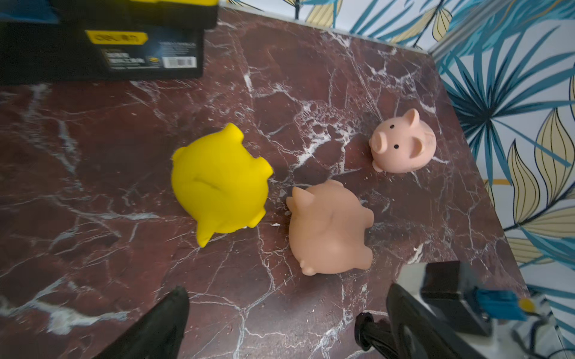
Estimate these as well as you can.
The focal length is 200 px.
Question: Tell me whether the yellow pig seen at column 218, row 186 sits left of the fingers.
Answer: Yes

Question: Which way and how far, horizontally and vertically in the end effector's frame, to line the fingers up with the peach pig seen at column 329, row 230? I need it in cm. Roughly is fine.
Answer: 5 right and 7 down

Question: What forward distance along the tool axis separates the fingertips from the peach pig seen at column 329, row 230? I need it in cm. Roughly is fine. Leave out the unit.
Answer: 13

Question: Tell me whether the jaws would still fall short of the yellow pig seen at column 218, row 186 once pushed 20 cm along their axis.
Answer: No

